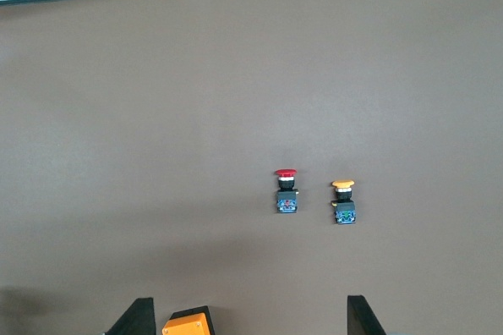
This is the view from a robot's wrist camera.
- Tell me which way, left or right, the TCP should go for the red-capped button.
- Right!
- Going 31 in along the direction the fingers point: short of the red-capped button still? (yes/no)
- no
